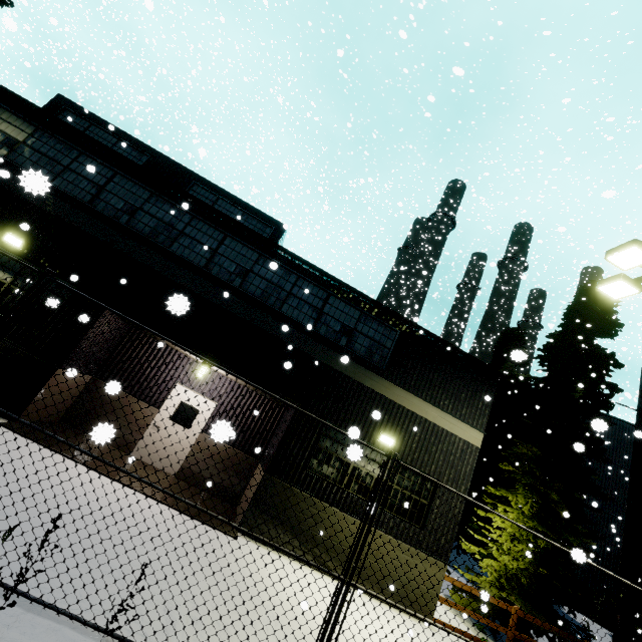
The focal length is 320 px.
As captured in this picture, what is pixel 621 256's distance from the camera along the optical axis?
7.78m

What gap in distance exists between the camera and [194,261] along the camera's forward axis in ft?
32.9

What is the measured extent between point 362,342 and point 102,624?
8449mm

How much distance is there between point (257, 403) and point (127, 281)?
18.2 ft

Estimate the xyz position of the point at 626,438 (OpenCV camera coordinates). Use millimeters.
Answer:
(20399, 7872, 21438)

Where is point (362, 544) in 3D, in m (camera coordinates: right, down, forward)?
(0.55, 2.93, 4.21)

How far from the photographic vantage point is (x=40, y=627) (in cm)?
319

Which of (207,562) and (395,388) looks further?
(395,388)

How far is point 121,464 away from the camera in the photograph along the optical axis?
8.70m

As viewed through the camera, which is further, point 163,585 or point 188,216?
point 188,216

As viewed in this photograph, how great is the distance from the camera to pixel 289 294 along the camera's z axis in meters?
10.5

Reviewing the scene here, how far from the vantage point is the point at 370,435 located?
975cm

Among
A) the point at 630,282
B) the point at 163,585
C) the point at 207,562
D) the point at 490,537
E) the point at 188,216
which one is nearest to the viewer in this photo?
the point at 163,585

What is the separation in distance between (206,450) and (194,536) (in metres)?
3.68

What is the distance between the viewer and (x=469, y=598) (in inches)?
460

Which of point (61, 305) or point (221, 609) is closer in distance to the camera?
point (221, 609)

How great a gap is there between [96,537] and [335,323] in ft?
24.9

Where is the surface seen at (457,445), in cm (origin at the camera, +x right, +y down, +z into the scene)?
(440, 402, 1032)

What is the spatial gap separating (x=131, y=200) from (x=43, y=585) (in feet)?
31.9

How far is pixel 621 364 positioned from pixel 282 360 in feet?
65.1

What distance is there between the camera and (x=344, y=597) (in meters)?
4.00

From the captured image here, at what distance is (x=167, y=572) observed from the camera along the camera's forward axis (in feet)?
16.9

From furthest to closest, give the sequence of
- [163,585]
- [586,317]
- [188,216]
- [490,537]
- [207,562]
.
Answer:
[586,317] → [490,537] → [188,216] → [207,562] → [163,585]
